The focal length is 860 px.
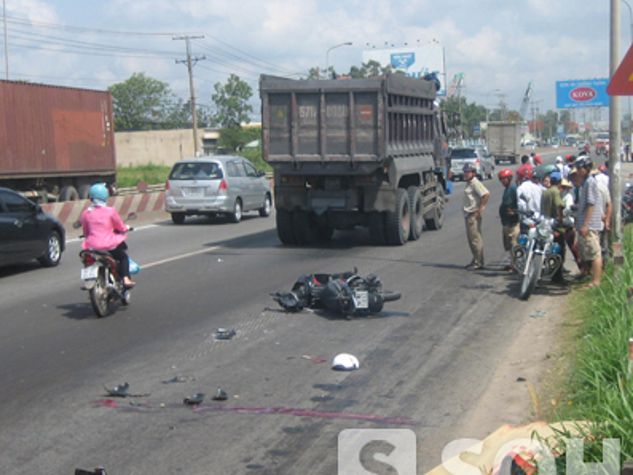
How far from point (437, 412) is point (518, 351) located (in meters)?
2.31

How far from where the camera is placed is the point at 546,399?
21.8ft

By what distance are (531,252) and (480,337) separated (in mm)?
2691

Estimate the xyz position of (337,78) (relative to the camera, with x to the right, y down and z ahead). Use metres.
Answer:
(0.40, -3.00, 16.23)

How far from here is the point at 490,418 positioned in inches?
244

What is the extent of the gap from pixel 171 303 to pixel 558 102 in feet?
87.6

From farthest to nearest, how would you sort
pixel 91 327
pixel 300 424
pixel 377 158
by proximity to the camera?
pixel 377 158
pixel 91 327
pixel 300 424

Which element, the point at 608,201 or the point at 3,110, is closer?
the point at 608,201

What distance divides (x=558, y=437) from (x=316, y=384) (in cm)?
299

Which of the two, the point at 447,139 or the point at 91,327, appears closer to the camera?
the point at 91,327

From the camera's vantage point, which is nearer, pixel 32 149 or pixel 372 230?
pixel 372 230

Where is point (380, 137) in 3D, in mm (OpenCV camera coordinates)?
(1163, -1811, 15538)

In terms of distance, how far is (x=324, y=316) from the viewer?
10166 millimetres

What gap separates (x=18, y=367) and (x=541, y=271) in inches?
274

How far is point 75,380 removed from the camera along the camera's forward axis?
24.3ft

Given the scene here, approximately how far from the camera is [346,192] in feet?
53.4

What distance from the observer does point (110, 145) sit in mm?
32081

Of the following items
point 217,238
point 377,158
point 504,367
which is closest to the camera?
point 504,367

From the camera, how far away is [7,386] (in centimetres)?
723

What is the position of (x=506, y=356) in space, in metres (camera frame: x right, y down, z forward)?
(1.85, 1.16, 8.22)

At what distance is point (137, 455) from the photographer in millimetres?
5566

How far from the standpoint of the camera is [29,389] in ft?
23.4

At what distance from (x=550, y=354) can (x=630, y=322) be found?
161cm
